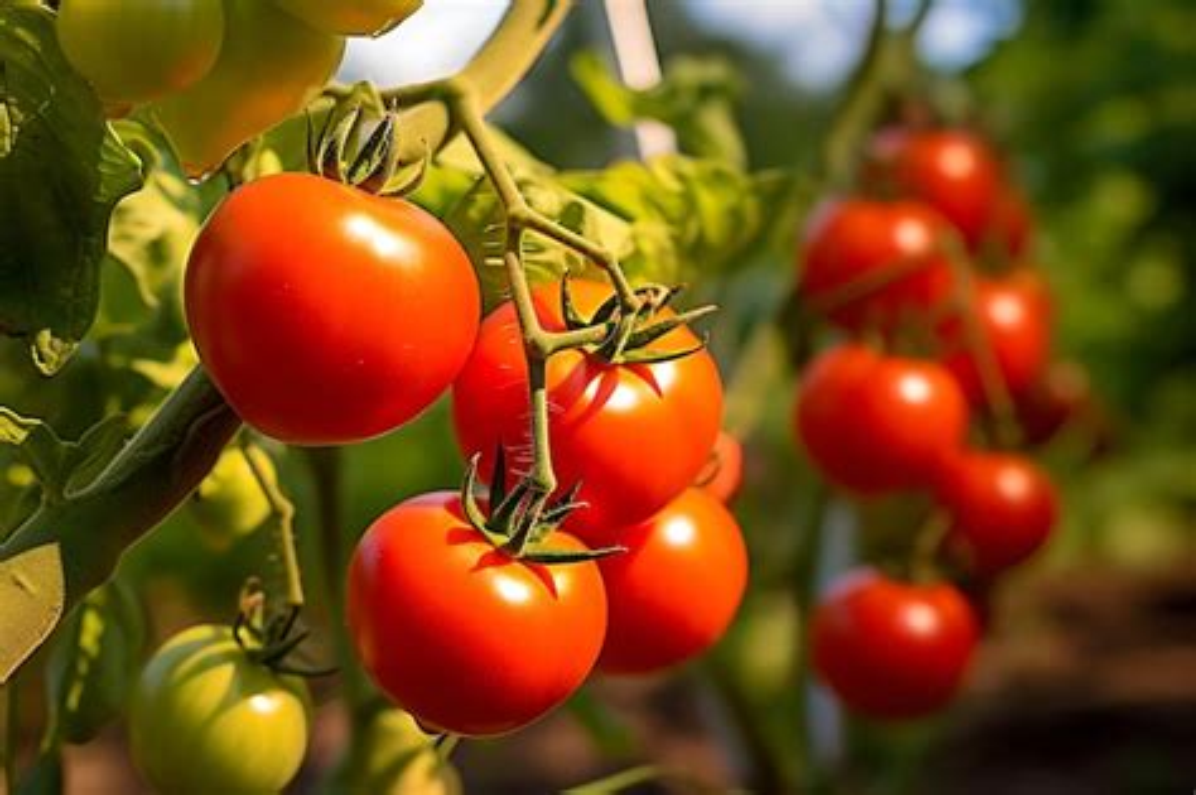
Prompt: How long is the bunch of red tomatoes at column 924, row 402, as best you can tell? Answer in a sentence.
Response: The physical length of the bunch of red tomatoes at column 924, row 402 comes to roughly 23.6 centimeters.

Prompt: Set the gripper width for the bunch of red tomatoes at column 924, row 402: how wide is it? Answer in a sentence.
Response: To fit around the bunch of red tomatoes at column 924, row 402, the fingers should spread 9.3 centimeters.

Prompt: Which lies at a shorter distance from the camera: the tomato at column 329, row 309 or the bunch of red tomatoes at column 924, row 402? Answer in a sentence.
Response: Of the tomato at column 329, row 309 and the bunch of red tomatoes at column 924, row 402, nearest the camera position is the tomato.

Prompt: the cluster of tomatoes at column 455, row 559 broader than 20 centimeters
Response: no

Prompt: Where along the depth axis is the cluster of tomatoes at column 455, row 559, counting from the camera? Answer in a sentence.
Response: The camera depth at the cluster of tomatoes at column 455, row 559 is 68.3 centimeters.

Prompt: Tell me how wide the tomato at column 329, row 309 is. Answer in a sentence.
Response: The breadth of the tomato at column 329, row 309 is about 6.4 centimeters.

